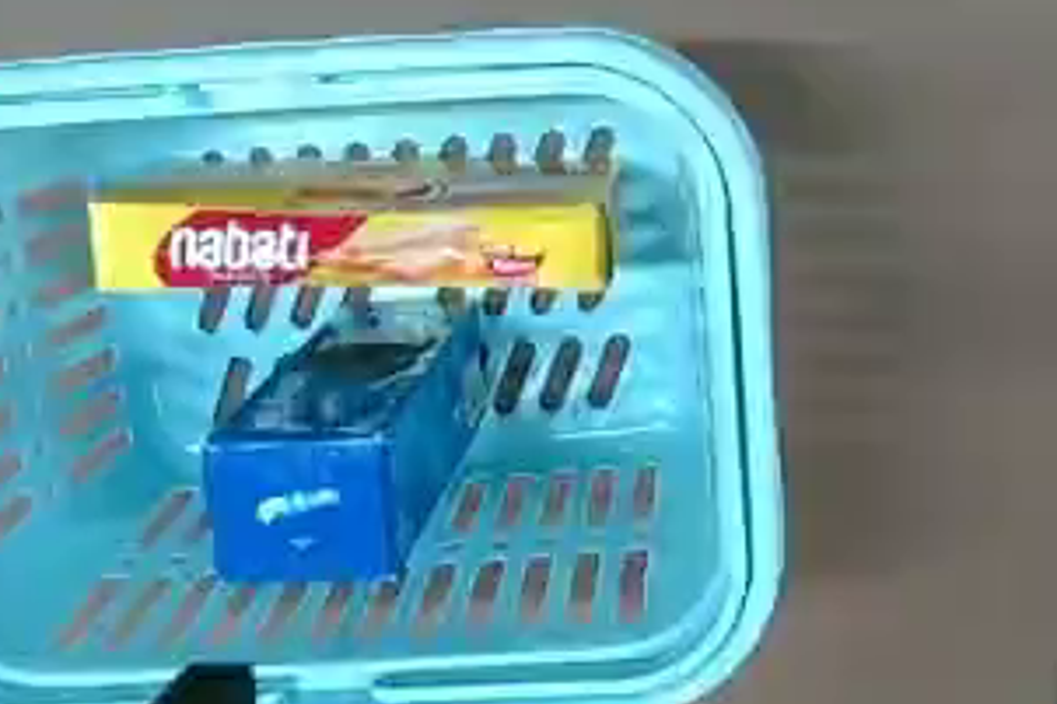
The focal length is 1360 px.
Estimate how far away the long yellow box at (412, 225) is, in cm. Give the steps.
Real size: about 19.9 cm
Opposite edges: (92, 225), (610, 225)
Apparent size = 610 - 92 = 518 px
Distance from the camera = focal length * real size / apparent size = 1360 * 19.9 / 518 = 52.2 cm
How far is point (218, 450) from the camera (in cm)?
45.1
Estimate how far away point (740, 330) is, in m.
0.440
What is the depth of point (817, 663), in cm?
66.1
